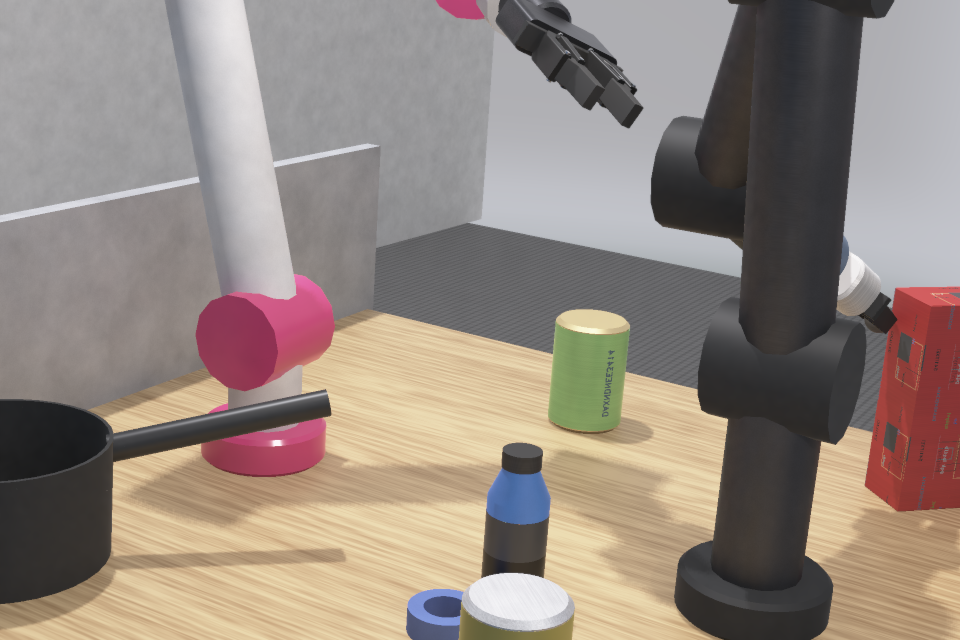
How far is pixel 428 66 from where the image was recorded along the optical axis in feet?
19.30

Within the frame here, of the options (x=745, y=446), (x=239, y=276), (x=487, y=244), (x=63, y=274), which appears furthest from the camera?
(x=487, y=244)

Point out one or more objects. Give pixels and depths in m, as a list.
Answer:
- can (588,371): 1.410 m
- bottle (517,514): 1.048 m

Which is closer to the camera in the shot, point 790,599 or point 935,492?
point 790,599

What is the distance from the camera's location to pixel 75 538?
3.454 feet

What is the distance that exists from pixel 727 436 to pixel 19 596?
0.53 m

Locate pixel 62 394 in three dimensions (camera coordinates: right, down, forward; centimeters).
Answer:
(-39.8, 7.1, 137.2)

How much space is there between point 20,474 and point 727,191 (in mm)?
610

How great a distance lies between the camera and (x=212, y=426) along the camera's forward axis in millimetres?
1111

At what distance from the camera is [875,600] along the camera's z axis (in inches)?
44.43

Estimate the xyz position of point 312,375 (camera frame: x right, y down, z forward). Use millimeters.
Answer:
(-180, 60, 1546)

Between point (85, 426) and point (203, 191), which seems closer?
point (85, 426)

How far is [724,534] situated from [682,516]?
196 millimetres

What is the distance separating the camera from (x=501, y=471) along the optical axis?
1.06 metres

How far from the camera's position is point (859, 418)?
4268 millimetres

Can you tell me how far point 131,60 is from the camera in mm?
4520

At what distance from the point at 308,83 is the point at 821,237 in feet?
14.65

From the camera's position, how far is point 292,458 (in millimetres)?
1279
